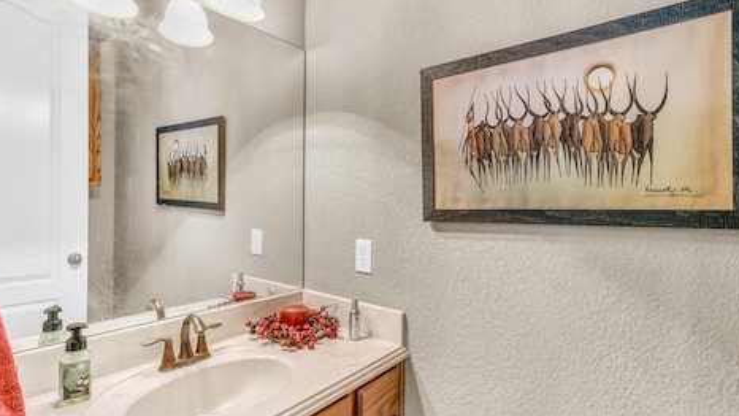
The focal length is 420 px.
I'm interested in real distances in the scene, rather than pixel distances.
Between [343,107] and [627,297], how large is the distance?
1078 mm

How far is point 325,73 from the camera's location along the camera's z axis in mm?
1597

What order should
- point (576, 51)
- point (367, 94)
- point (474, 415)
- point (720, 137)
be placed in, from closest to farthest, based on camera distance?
1. point (720, 137)
2. point (576, 51)
3. point (474, 415)
4. point (367, 94)

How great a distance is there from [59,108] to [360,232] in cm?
91

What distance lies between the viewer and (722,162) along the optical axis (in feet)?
2.71

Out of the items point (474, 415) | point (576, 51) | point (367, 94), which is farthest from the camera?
point (367, 94)

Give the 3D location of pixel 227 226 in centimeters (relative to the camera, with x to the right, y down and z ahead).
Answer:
(-50, 7, 148)

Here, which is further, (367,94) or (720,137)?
(367,94)

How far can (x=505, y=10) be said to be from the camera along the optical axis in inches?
45.7

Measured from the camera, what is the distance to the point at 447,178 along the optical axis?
124cm

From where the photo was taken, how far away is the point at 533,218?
1084mm

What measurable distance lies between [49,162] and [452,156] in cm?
106

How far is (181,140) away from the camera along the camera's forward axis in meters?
1.36

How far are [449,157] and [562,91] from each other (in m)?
0.35

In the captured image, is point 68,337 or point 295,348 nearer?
point 68,337

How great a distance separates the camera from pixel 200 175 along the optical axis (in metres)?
1.41

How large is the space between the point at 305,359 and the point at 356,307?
0.25 metres

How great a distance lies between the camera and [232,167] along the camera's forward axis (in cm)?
151

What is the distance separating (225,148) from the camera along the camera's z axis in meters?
1.49

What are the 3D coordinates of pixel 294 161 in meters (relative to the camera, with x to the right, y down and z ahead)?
(-0.29, -0.18, 1.65)

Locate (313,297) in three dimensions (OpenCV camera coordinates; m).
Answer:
(-0.22, 0.35, 1.62)

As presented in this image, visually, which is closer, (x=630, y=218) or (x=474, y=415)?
(x=630, y=218)

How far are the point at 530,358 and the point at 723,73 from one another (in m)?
0.78
